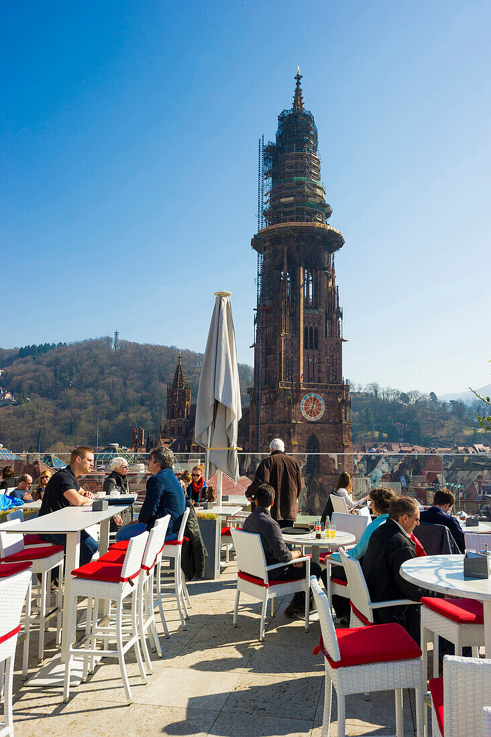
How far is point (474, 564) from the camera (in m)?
2.883
